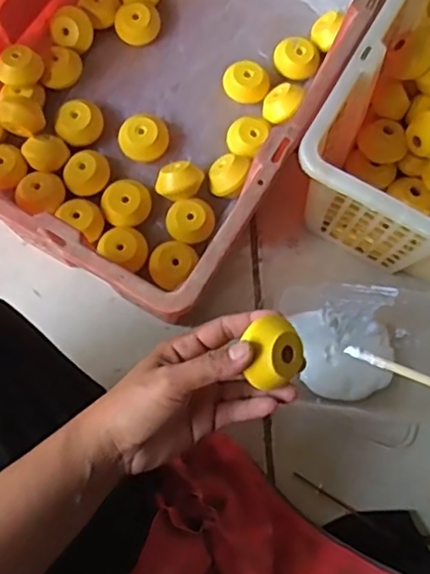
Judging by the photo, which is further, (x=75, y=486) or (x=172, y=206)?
(x=172, y=206)

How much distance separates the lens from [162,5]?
27.07 inches

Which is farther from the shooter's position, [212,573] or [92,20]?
[92,20]

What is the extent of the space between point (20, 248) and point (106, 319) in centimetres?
11.6

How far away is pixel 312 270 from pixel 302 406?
0.468ft

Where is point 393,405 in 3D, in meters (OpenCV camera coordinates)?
(0.170, 0.113, 0.581)

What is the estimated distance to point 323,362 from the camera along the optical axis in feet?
1.90

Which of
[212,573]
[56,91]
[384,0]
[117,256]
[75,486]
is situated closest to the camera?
[75,486]

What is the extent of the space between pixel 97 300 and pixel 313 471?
10.51 inches

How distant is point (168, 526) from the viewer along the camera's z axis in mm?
437

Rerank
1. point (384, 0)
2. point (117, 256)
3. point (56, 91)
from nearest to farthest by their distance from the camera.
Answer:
point (384, 0) < point (117, 256) < point (56, 91)

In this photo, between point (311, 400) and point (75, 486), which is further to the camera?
point (311, 400)

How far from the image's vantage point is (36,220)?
442mm

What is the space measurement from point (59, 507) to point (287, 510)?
0.840ft

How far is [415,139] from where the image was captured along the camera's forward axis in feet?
1.91

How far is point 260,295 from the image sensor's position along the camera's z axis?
61.5cm

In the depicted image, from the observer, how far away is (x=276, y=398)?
404 mm

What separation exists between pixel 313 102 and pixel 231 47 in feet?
0.75

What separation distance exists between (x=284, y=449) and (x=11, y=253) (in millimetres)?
335

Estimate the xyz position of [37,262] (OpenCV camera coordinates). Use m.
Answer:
(-0.180, -0.024, 0.605)

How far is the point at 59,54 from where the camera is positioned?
0.63m

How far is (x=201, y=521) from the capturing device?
45.0 centimetres

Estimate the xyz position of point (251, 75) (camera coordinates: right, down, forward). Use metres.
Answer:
(0.038, -0.221, 0.630)
